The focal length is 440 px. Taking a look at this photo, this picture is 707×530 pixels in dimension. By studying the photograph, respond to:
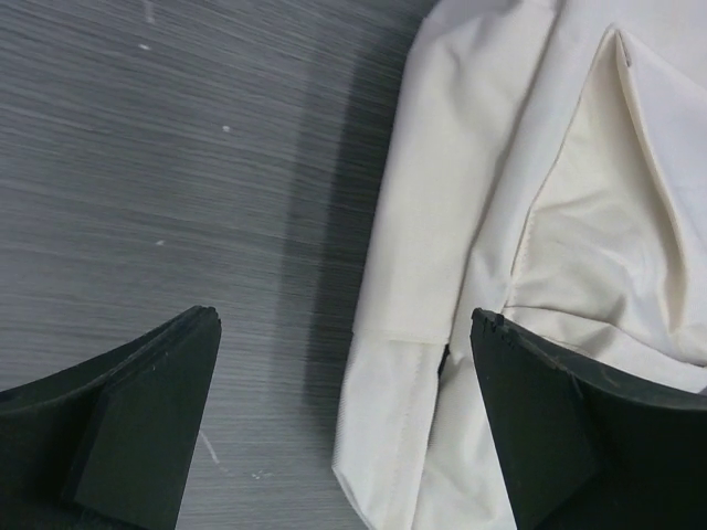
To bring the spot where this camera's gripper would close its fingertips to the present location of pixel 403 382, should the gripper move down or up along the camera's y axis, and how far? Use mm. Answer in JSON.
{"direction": "down", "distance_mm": 43}

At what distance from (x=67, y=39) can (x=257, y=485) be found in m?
0.267

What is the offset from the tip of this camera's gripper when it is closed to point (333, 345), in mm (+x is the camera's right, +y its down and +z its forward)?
(-10, 31, 127)

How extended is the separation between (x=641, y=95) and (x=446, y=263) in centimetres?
13.0

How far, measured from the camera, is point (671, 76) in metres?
0.215

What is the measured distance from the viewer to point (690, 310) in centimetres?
24.2

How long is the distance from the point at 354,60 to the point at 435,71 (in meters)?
0.081

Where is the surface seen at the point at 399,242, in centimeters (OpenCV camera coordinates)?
(2.2, -1.2, 21.2)

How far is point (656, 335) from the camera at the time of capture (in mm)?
236

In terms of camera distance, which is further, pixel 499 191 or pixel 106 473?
pixel 499 191

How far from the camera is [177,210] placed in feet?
0.772

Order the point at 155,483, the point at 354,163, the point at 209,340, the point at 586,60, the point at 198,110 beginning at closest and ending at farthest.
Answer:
1. the point at 155,483
2. the point at 209,340
3. the point at 586,60
4. the point at 198,110
5. the point at 354,163

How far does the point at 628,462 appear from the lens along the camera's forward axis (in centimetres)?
6.7

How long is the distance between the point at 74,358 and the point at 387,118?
22.4cm

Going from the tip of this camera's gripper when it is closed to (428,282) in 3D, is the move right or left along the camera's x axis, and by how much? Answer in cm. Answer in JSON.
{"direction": "right", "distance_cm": 4.1}

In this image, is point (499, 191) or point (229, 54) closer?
point (499, 191)

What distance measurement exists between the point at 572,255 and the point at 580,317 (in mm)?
33

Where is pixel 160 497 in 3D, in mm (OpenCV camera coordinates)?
(-47, 55, 103)

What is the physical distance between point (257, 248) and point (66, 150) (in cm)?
10.7

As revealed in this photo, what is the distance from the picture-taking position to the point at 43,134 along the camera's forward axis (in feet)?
0.690

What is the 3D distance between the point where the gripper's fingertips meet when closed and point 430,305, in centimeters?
8.5

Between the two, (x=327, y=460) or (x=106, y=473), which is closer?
(x=106, y=473)

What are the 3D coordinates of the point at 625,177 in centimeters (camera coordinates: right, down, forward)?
(14.6, -4.9, 23.1)

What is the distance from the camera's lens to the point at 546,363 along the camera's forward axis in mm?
95

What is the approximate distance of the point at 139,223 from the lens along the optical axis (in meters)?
0.230

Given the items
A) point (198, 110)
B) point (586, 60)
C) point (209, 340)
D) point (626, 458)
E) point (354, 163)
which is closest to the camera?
point (626, 458)

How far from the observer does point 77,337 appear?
0.226m
